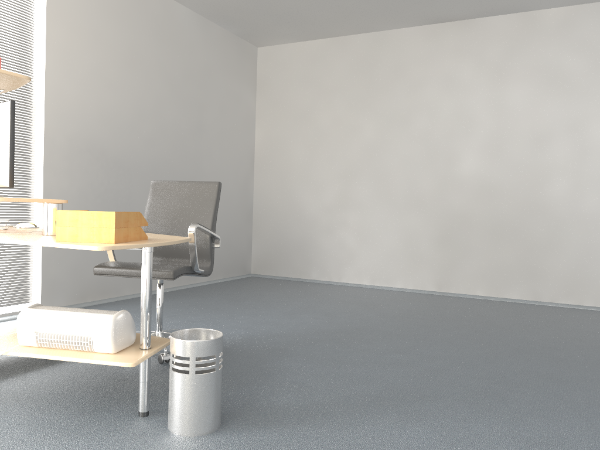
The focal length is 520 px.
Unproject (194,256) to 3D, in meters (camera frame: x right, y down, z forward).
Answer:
(-0.59, 0.18, 2.93)

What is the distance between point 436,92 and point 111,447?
4994mm

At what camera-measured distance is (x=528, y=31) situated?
532 cm

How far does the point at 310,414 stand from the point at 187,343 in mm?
650

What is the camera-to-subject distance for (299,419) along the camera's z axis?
85.5 inches

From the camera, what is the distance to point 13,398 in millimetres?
2307

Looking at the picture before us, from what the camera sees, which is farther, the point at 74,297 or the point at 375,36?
the point at 375,36

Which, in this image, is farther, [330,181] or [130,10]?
[330,181]

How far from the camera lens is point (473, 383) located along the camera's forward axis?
2715 mm

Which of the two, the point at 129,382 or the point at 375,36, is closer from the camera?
the point at 129,382

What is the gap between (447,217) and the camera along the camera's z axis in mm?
5707

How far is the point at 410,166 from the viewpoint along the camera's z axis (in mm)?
5887

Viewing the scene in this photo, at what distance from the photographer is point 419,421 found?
219 centimetres

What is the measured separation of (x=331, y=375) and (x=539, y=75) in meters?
4.10

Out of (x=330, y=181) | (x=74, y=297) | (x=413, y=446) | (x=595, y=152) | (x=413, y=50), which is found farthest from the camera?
(x=330, y=181)

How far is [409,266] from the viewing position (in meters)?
5.90

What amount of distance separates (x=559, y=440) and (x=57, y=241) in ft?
6.81

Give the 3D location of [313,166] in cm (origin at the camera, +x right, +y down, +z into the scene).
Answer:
(17, -73, 643)

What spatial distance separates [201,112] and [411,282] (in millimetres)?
3034

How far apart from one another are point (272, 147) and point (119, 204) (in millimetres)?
2463

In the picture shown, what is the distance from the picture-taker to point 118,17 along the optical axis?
184 inches

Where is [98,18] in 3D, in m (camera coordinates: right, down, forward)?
(-1.73, -1.78, 4.48)

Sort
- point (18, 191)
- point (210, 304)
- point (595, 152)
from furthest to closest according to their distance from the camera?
point (595, 152)
point (210, 304)
point (18, 191)
